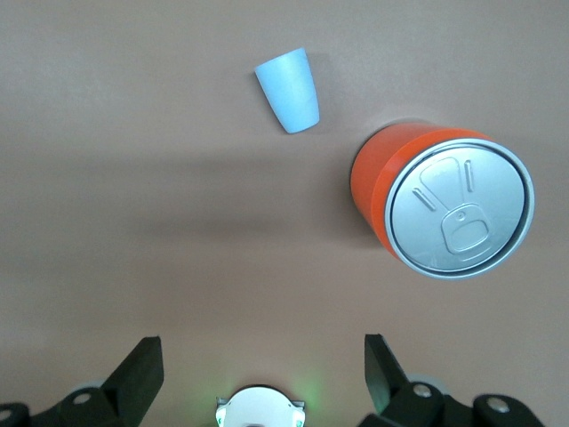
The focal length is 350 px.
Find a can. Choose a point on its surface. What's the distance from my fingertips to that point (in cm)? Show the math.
Where the fingertips would meet: at (264, 340), depth ≈ 16.4 cm
Can: at (445, 196), depth ≈ 37.5 cm
Ahead = object depth - fingertip depth = 37.5 - 16.4 = 21.1 cm
Right of the fingertips ≈ 18.5 cm
Down from the fingertips ≈ -8.0 cm
Total distance = sqrt(ahead^2 + right^2 + down^2) = sqrt(21.1^2 + 18.5^2 + (-8.0)^2) = 29.2 cm
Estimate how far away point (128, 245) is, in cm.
63.3
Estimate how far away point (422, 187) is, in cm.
37.4
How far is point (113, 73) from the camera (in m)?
0.545
